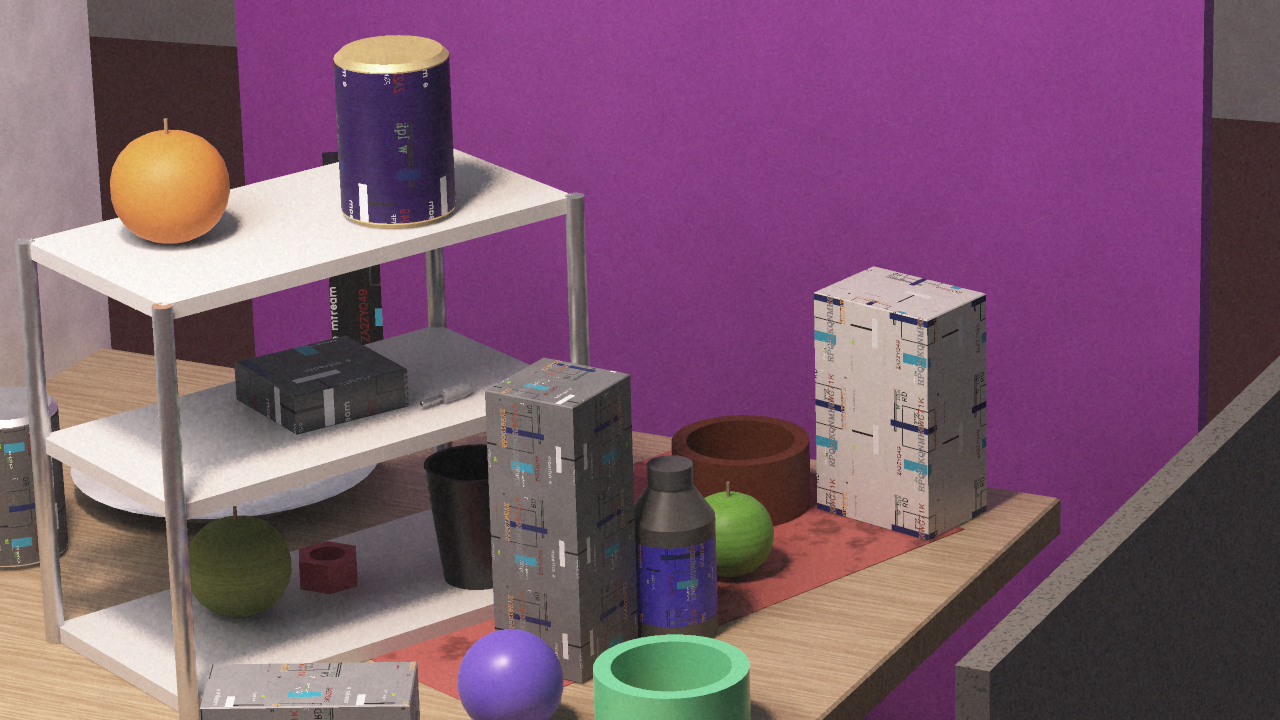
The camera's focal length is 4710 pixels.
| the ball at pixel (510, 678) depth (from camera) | 9.6 ft. |
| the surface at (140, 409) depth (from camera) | 10.2 ft. |
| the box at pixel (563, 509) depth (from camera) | 9.8 ft. |
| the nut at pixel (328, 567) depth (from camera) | 10.3 ft. |
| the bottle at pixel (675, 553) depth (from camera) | 10.0 ft. |
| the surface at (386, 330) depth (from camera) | 12.6 ft. |
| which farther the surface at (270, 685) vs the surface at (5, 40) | The surface at (5, 40). |
